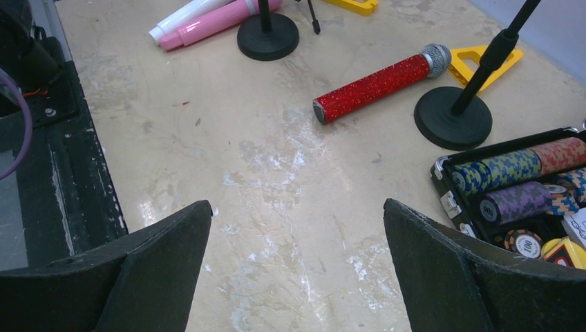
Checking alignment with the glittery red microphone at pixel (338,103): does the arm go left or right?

Right

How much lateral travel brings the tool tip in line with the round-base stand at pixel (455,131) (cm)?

Right 22.3 centimetres

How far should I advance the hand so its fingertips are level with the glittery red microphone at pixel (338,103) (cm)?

27.8 centimetres

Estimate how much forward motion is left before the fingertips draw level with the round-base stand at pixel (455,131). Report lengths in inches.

9.7 inches

